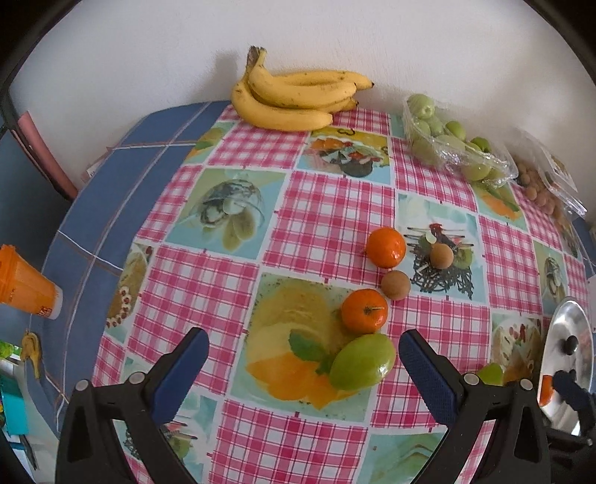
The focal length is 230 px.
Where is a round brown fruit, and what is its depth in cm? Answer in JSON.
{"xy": [396, 285], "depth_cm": 18.0}
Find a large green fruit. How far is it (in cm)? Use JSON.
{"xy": [367, 358], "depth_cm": 14.4}
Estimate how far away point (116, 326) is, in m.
0.185
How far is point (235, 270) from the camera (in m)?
0.210
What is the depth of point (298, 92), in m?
0.254
